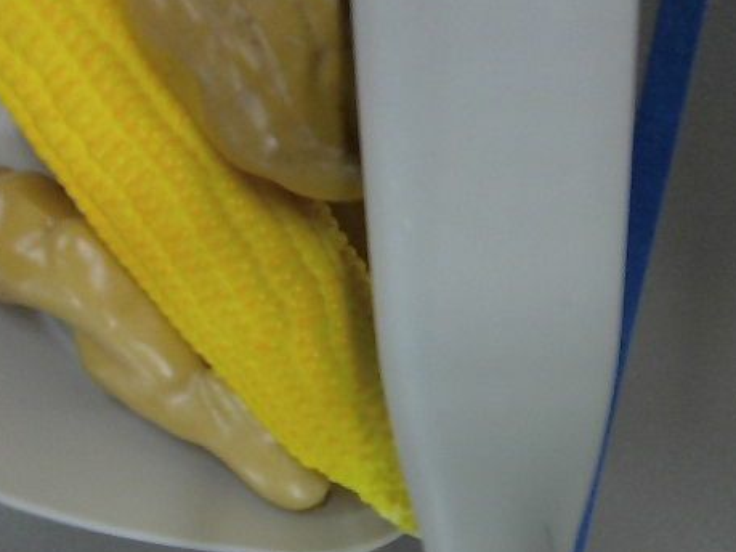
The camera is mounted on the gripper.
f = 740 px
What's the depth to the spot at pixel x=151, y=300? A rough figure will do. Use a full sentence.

In camera coordinates, the spot at pixel x=151, y=300 has a depth of 8 inches.

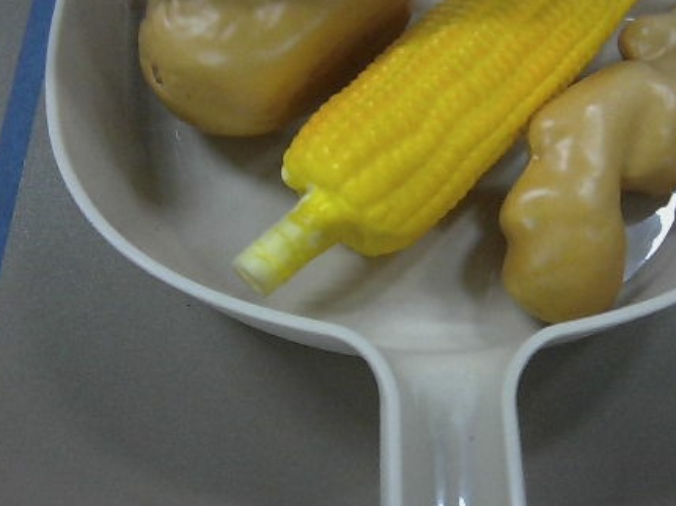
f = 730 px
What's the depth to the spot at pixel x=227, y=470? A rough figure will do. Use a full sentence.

In camera coordinates, the spot at pixel x=227, y=470 has a depth of 9 inches.

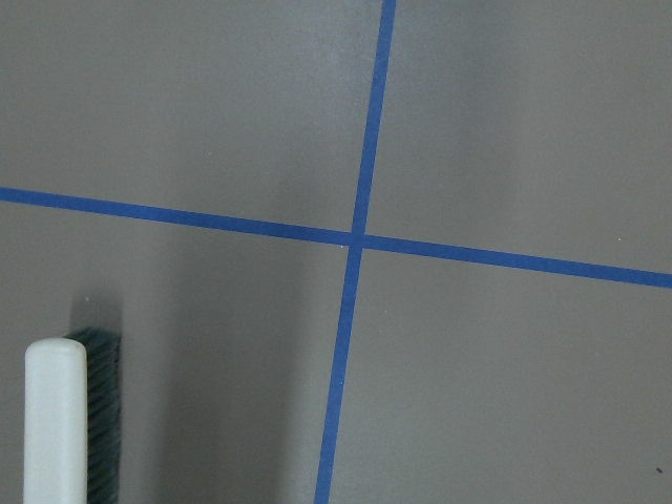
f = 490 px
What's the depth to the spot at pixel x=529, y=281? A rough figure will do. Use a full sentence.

In camera coordinates, the spot at pixel x=529, y=281 has a depth of 14 inches.

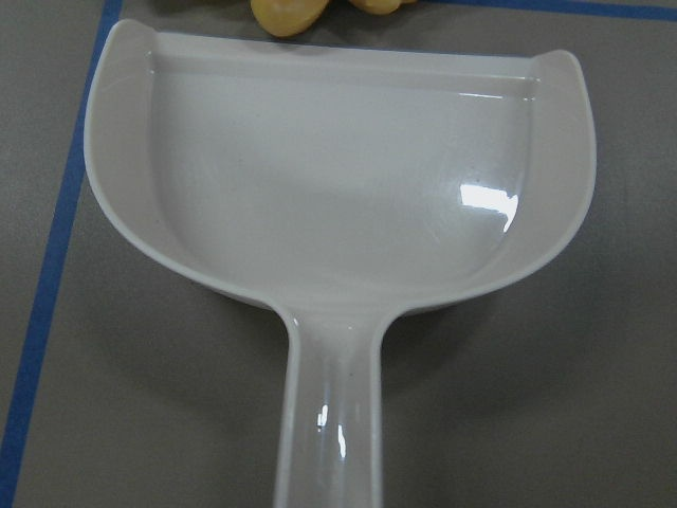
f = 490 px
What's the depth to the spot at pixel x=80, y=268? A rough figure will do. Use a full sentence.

In camera coordinates, the spot at pixel x=80, y=268 has a depth of 9 inches.

